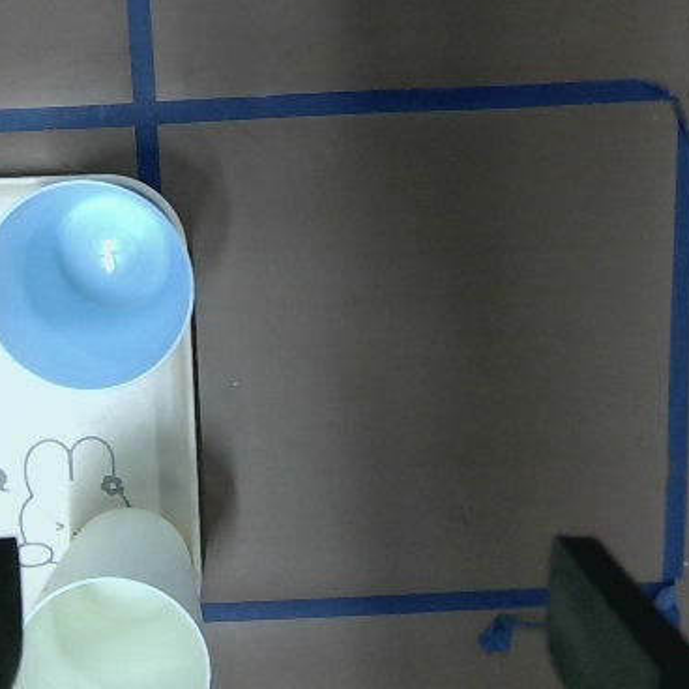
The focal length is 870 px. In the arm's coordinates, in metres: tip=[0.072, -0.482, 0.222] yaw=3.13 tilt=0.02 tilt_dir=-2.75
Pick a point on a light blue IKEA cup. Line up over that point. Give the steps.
Light blue IKEA cup: at (85, 278)
Spot straight below the gripper: (249, 313)
Error right in the picture ≈ -0.073 m
Error up in the picture ≈ 0.019 m
Picture right, in the arm's axes = (cos(yaw), sin(yaw)) = (cos(3.13), sin(3.13)) = (-1.000, 0.012)
Picture up, in the arm's axes = (-sin(yaw), cos(yaw)) = (-0.012, -1.000)
Move = error right × picture right + error up × picture up = -0.073 × (-1.000, 0.012) + 0.019 × (-0.012, -1.000) = (0.073, -0.020) m
New position = tip + move = (0.072, -0.482) + (0.073, -0.020) = (0.145, -0.502) m
Distance to move = √(0.073² + (-0.020)²) = 0.076 m
Lined up to begin with (within 0.02 m)? 0.076 ≥ 0.02, so no
